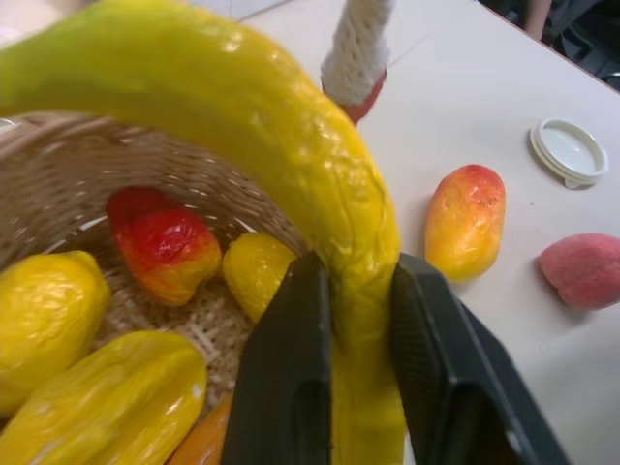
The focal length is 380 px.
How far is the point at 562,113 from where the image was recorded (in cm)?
44.7

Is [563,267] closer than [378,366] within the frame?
No

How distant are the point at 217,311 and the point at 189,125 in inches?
6.86

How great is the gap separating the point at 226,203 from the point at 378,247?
165 mm

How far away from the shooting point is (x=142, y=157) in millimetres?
208

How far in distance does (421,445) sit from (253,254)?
0.156 meters

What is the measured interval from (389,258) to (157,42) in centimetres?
6.2

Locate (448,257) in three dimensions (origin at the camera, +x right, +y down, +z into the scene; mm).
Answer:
(97, 15, 259)

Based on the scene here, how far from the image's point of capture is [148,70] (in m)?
0.073

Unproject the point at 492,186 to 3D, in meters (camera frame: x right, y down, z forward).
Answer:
(0.143, -0.038, 0.290)

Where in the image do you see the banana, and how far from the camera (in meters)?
(282,145), 0.075 meters

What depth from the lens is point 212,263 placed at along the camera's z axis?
0.690ft

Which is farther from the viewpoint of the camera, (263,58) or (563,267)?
(563,267)

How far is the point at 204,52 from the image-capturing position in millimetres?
71

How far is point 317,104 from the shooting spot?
7.6cm

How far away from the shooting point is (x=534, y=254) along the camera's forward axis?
32.5cm

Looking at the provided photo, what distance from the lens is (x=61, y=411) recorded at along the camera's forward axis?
0.458 ft
